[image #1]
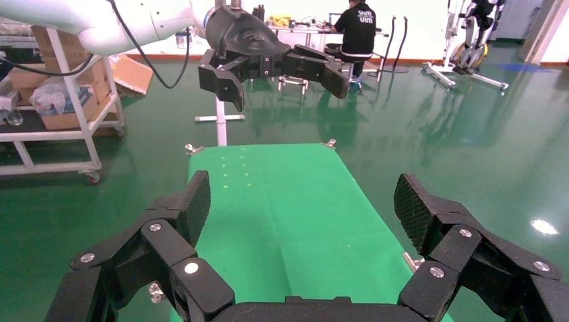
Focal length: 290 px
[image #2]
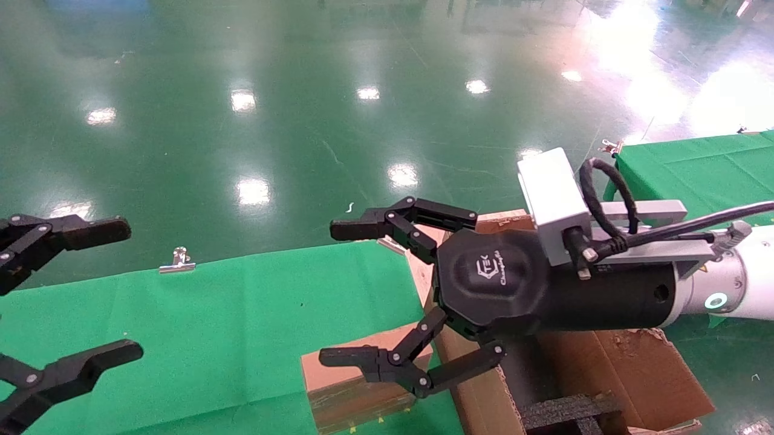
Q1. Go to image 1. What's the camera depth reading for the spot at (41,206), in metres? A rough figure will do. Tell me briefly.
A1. Roughly 1.5 m.

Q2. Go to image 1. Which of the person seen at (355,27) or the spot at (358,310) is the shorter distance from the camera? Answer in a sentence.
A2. The spot at (358,310) is closest.

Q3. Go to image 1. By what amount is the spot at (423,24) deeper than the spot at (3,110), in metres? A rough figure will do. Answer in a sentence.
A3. I'd say 2.2 m.

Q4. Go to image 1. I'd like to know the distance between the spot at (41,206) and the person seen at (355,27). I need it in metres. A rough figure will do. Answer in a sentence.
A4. They're about 2.7 m apart.

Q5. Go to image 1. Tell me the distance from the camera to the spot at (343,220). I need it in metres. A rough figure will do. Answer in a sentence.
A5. The spot at (343,220) sits about 0.9 m away.

